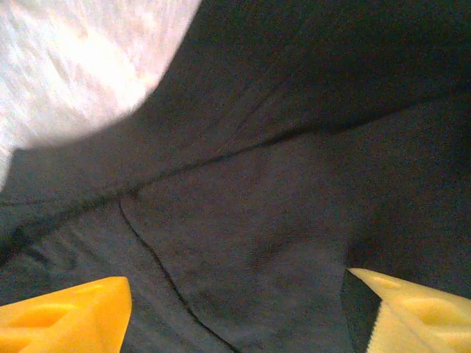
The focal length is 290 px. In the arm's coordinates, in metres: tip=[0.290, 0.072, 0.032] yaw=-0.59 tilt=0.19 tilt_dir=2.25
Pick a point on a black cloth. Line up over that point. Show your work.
Black cloth: pixel (295, 152)
Going straight down, the gripper lands at: (246, 242)
Error right in the picture ≈ 0.017 m
Error up in the picture ≈ 0.038 m
Picture right, in the arm's axes = (cos(yaw), sin(yaw)) = (cos(-0.59), sin(-0.59)) = (0.831, -0.556)
Picture up, in the arm's axes = (-sin(yaw), cos(yaw)) = (0.556, 0.831)
Move = error right × picture right + error up × picture up = 0.017 × (0.831, -0.556) + 0.038 × (0.556, 0.831) = (0.035, 0.022) m
New position = tip + move = (0.290, 0.072) + (0.035, 0.022) = (0.325, 0.094) m
Distance to move = √(0.035² + 0.022²) = 0.041 m
Lined up to begin with (within 0.02 m)? 0.041 ≥ 0.02, so no
